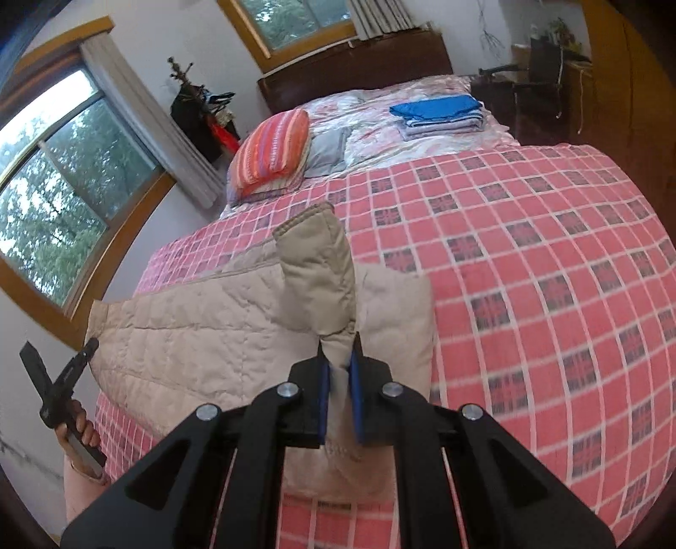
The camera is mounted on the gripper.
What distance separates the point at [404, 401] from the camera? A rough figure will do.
Roughly 0.07 m from the viewpoint.
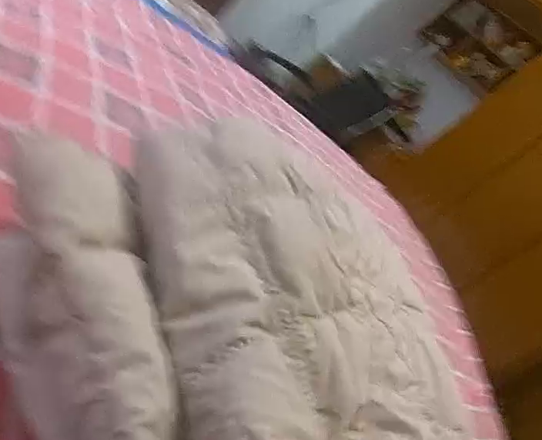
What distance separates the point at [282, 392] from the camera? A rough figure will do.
Roughly 0.12 m from the viewpoint.
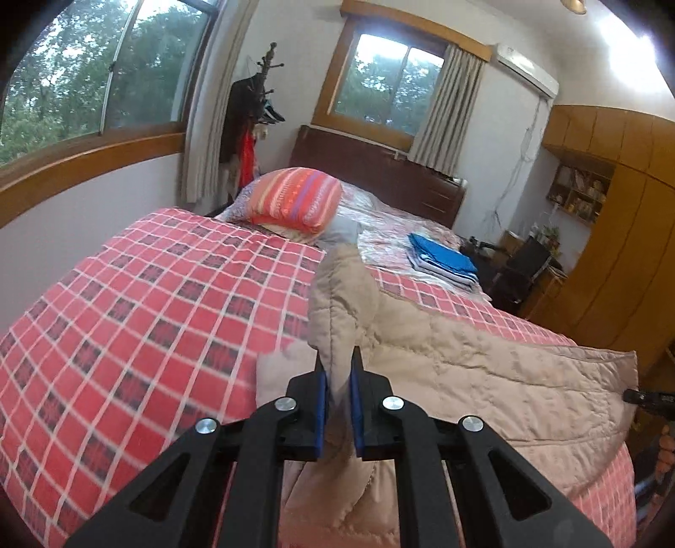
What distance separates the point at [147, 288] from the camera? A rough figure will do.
Roughly 0.33 m from the viewpoint.
